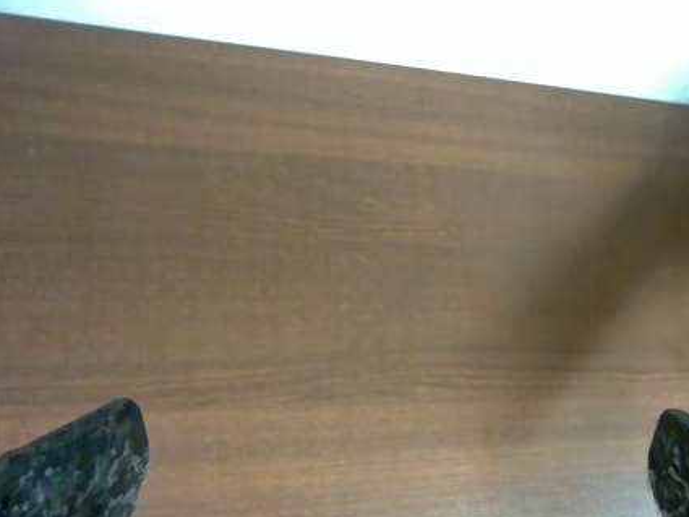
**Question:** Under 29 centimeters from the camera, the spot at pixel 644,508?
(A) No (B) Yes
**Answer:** A

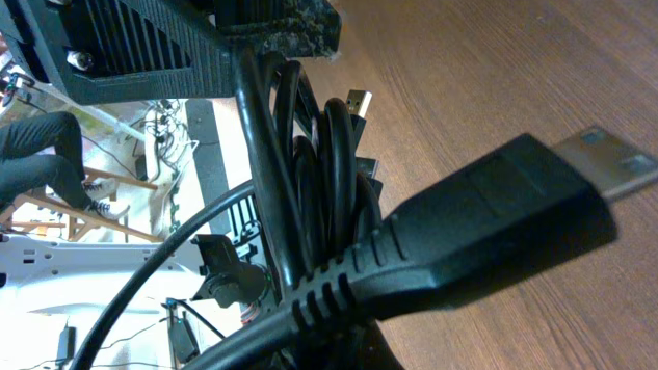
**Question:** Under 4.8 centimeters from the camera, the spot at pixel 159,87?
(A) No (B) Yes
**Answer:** A

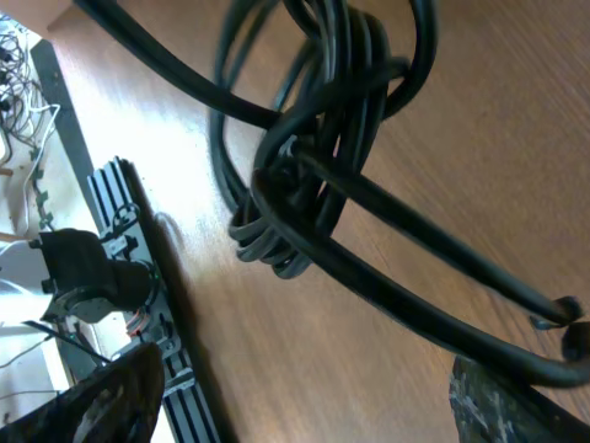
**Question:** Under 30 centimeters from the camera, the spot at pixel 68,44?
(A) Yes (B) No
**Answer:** B

